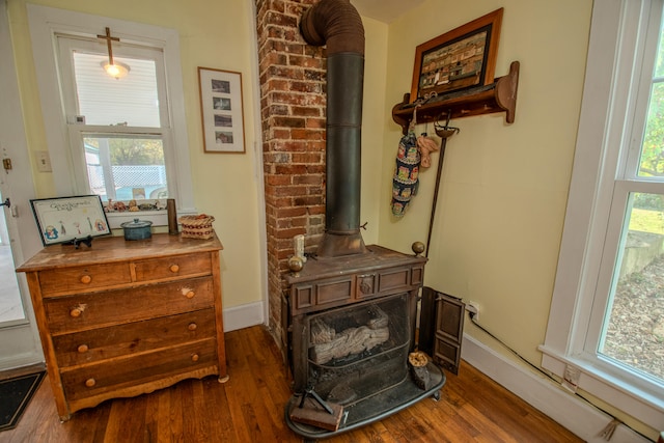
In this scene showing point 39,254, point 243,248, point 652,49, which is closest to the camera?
point 652,49

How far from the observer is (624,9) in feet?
3.84

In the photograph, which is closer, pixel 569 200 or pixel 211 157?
pixel 569 200

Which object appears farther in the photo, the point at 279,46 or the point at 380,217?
the point at 380,217

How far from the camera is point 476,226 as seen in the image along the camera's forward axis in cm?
182

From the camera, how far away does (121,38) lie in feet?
5.77

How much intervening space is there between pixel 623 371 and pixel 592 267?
1.56 ft

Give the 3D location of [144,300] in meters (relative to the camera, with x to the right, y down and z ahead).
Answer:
(-0.99, 0.42, 1.54)

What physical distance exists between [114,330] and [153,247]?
45 cm

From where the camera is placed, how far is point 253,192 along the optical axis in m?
2.23

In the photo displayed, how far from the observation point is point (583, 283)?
4.54 feet

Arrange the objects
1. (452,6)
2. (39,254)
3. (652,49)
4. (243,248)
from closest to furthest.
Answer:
(652,49)
(39,254)
(452,6)
(243,248)

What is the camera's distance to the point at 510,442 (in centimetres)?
140

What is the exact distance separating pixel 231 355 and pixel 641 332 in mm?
2215

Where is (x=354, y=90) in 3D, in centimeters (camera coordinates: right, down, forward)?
(12, -72, 161)

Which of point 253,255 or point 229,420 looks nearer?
point 229,420

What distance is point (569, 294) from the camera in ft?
4.66

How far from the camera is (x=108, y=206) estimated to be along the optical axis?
189 centimetres

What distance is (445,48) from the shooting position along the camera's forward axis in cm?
185

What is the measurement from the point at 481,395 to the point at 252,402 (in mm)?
1303

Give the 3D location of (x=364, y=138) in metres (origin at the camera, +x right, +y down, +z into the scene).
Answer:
(0.27, -0.69, 2.44)

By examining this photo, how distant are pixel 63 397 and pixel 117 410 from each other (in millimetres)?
254

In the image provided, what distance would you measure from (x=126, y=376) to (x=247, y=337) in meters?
0.81
